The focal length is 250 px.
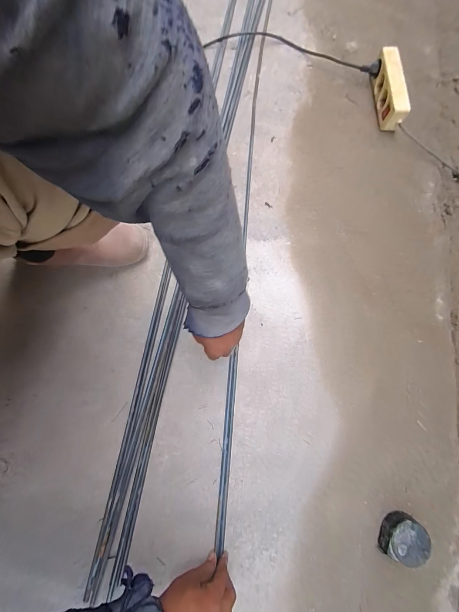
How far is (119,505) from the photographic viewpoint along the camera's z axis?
1.374ft

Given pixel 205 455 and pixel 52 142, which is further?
pixel 205 455

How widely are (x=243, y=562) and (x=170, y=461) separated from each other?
7.86 inches

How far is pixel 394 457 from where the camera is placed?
1.484 ft

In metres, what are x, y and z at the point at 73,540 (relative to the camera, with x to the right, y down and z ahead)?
(-0.262, 0.395, 0.426)

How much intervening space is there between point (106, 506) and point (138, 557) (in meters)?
0.095

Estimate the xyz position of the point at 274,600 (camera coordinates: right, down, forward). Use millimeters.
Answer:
(72, 470, 404)

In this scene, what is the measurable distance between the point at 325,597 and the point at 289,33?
3.924 feet

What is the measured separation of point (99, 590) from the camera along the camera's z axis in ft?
1.313

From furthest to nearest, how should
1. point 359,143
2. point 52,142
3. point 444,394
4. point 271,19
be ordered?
point 271,19, point 359,143, point 444,394, point 52,142

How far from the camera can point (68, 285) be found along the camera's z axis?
1.692ft

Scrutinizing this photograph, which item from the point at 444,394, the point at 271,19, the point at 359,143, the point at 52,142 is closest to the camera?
the point at 52,142

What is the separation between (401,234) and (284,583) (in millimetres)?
677

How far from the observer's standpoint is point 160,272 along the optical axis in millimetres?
525

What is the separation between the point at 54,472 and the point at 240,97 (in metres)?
0.881

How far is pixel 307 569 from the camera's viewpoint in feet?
1.368

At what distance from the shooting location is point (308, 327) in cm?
50.4

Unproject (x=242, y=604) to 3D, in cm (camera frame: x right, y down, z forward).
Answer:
(2.1, 48.0, 40.7)

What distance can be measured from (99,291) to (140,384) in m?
0.205

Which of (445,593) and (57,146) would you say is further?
(445,593)

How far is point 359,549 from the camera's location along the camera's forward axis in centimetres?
42.7

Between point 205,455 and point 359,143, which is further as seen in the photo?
point 359,143

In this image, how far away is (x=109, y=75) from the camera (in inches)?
5.07
